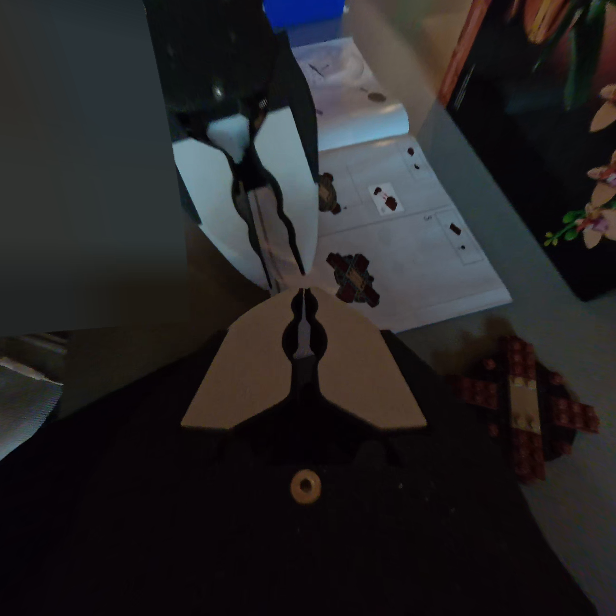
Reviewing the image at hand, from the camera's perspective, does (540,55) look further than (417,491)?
Yes

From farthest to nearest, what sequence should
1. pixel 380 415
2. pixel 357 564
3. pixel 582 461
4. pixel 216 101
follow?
pixel 582 461 → pixel 216 101 → pixel 380 415 → pixel 357 564

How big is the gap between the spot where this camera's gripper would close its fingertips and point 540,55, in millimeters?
238

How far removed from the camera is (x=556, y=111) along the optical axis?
7.09 inches

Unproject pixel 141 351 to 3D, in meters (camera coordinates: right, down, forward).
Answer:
(-0.121, 0.032, 0.188)

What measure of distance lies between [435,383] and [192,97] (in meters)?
0.17

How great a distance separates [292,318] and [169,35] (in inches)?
5.68

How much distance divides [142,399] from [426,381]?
0.551 ft

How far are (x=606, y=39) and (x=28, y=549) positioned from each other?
418mm

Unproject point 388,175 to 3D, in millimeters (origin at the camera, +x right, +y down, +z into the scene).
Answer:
(77, -127, 247)

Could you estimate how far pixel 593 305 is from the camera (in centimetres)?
19.3

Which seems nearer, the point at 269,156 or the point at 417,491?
the point at 417,491

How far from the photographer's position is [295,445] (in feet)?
0.51

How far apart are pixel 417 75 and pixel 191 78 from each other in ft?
1.00

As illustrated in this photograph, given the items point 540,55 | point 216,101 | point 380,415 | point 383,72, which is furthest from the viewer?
point 383,72

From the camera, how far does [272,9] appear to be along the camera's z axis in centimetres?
33.8

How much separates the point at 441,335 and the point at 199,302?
0.604ft

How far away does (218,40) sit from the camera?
0.407 feet

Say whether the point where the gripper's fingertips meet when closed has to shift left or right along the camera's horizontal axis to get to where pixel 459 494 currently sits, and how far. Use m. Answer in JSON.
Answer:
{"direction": "right", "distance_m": 0.032}

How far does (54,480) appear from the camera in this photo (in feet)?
0.47

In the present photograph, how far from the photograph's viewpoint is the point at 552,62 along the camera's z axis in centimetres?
17.6

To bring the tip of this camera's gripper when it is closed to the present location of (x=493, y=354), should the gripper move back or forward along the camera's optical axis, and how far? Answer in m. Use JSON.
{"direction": "forward", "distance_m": 0.038}

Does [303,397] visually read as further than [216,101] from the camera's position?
Yes

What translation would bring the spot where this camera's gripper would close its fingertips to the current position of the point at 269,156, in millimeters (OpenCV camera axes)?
(-20, -74, 0)

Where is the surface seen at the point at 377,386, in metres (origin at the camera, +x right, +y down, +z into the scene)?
(0.020, 0.022, 0.074)

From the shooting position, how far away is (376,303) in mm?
198

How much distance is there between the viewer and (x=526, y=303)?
195 millimetres
